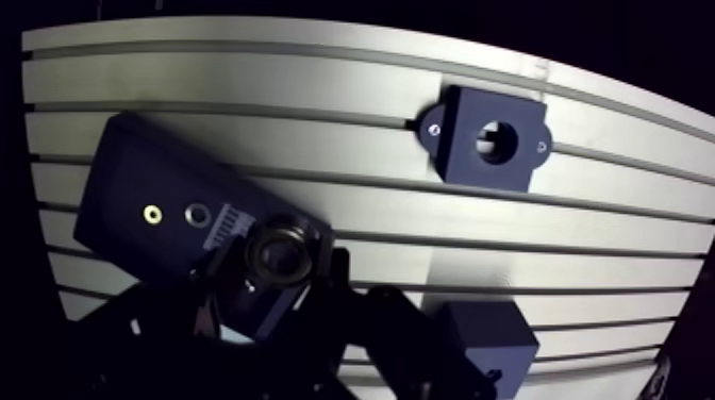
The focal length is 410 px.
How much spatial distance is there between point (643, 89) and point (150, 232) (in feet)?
1.57

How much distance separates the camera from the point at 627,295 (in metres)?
0.40

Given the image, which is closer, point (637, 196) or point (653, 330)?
point (637, 196)

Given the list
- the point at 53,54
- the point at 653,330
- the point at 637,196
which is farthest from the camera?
the point at 653,330

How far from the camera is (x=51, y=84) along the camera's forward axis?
0.921 ft

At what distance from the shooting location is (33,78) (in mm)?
276

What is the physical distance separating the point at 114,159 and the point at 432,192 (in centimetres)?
27.6

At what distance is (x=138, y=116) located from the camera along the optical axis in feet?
0.97

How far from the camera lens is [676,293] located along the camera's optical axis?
1.339ft

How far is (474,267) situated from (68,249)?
0.41 meters

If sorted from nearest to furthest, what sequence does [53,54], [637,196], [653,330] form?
[53,54], [637,196], [653,330]

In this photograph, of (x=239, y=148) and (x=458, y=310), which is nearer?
(x=239, y=148)

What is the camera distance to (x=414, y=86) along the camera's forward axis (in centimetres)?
30.2

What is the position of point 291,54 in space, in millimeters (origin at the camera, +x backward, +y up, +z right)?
(-290, 118, -47)

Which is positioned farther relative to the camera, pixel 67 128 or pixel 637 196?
pixel 637 196

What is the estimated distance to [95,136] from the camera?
0.30 metres

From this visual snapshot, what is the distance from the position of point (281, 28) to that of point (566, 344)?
0.45 meters

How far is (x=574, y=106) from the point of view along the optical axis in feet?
1.02

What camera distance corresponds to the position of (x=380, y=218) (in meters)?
0.35

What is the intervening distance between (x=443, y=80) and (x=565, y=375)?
397mm

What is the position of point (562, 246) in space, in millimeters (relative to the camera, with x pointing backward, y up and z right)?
(-375, -36, 212)

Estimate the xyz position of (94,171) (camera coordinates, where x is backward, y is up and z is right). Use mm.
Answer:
(-287, 33, -214)

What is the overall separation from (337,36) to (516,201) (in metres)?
0.21
